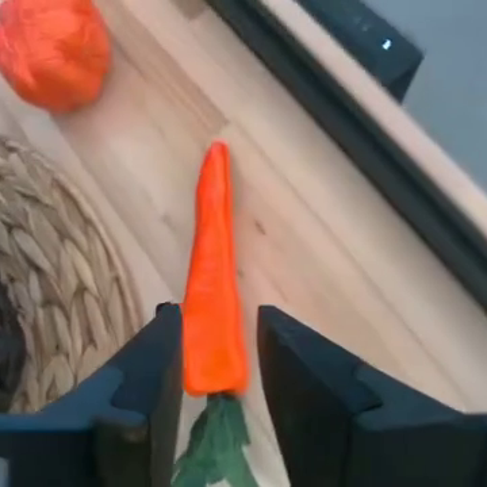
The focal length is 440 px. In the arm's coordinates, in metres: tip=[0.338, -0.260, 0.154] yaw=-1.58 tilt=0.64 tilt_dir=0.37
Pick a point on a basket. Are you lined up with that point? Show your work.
Basket: pixel (46, 257)
Going straight down, the gripper lands at: (274, 337)
Offset right in the image: about -0.141 m
Offset up in the image: about 0.052 m
Image right, in the arm's axes = (cos(yaw), sin(yaw)) = (cos(-1.58), sin(-1.58)) = (-0.009, -1.000)
Image up, in the arm's axes = (-sin(yaw), cos(yaw)) = (1.000, -0.009)
Move = offset right * image right + offset up * image up = -0.141 * (-0.009, -1.000) + 0.052 * (1.000, -0.009) = (0.053, 0.141) m
Target = tip + move = (0.338, -0.260) + (0.053, 0.141) = (0.391, -0.119) m
Length of the move = sqrt(0.053^2 + 0.141^2) = 0.151 m
Lined up (within 0.02 m)? 0.151 >= 0.02, so no
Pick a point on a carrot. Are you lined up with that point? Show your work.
Carrot: pixel (214, 276)
Going straight down, the gripper lands at: (274, 337)
Offset right in the image: about -0.031 m
Offset up in the image: about 0.035 m
Image right, in the arm's axes = (cos(yaw), sin(yaw)) = (cos(-1.58), sin(-1.58)) = (-0.009, -1.000)
Image up, in the arm's axes = (-sin(yaw), cos(yaw)) = (1.000, -0.009)
Move = offset right * image right + offset up * image up = -0.031 * (-0.009, -1.000) + 0.035 * (1.000, -0.009) = (0.035, 0.031) m
Target = tip + move = (0.338, -0.260) + (0.035, 0.031) = (0.373, -0.229) m
Length of the move = sqrt(0.035^2 + 0.031^2) = 0.047 m
Lined up (within 0.02 m)? 0.047 >= 0.02, so no
